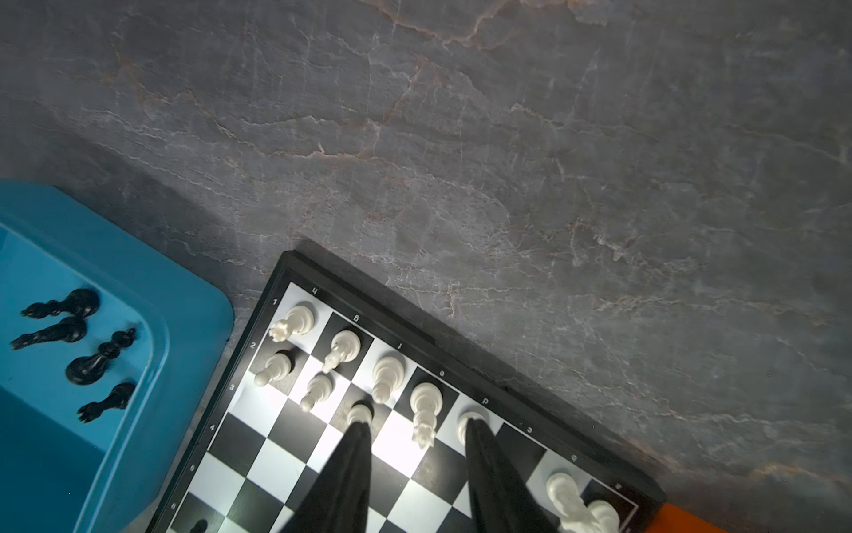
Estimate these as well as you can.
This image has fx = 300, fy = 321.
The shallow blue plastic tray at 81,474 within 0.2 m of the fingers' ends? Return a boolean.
False
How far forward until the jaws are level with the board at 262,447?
7 cm
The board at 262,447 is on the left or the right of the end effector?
Left
